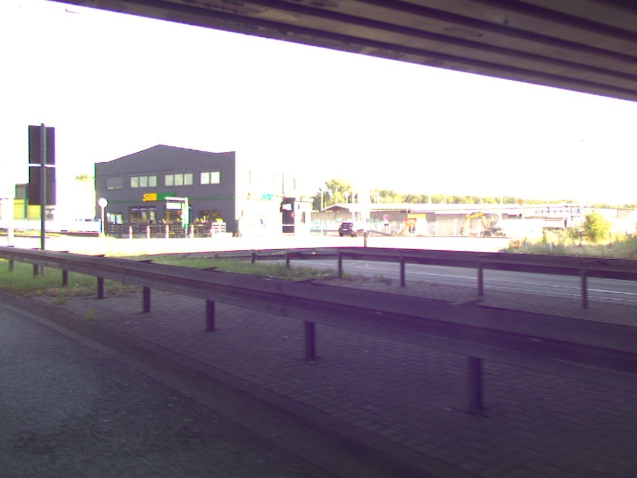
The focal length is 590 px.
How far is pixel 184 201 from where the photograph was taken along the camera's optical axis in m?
50.6

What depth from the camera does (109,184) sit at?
6041 centimetres

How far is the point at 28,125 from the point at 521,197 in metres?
23.6

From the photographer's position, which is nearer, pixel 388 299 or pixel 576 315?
pixel 576 315

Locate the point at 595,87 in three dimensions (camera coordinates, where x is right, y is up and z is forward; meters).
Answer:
(7.44, 3.95, 15.26)

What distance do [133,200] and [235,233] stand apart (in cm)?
1259

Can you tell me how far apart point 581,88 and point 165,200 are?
46.2m

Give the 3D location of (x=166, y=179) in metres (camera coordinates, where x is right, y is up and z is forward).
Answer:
(-14.13, 5.50, 56.62)

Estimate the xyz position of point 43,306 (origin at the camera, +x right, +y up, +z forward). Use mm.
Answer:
(-4261, -1009, 9705)

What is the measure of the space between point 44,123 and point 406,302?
33.3ft

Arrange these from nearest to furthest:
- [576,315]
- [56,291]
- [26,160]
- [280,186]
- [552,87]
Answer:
1. [576,315]
2. [56,291]
3. [26,160]
4. [552,87]
5. [280,186]

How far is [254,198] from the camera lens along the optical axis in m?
54.2

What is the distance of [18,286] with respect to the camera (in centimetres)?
1215

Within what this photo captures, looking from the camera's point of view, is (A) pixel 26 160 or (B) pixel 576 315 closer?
(B) pixel 576 315

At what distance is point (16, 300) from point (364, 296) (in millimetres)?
6016

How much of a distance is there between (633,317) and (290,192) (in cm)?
5290

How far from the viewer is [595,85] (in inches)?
597

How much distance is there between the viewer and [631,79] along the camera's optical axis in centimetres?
1438

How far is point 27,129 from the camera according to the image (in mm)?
14187

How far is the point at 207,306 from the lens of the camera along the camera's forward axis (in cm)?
928

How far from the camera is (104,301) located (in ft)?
33.4

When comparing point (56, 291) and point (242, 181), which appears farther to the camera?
point (242, 181)

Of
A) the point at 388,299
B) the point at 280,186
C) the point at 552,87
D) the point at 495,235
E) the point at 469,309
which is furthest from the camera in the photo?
the point at 495,235
